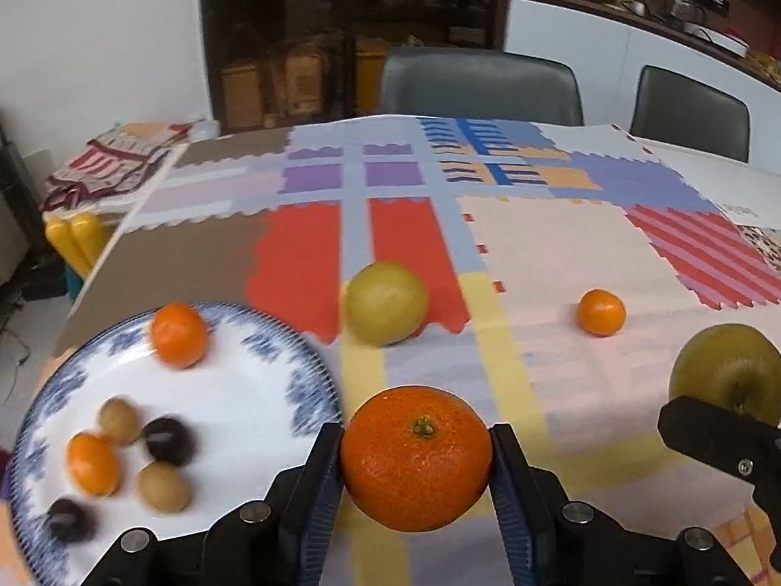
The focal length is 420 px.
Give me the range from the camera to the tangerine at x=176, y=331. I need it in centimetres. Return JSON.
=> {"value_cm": 21.6}
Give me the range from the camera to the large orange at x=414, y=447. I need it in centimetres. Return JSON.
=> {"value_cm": 9.5}
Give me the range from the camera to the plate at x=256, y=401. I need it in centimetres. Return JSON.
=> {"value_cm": 22.0}
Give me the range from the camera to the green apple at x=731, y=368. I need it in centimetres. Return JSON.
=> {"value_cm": 11.0}
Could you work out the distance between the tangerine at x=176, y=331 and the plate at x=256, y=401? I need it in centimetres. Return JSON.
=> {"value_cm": 6.4}
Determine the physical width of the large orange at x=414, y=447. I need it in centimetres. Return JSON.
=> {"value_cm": 3.8}
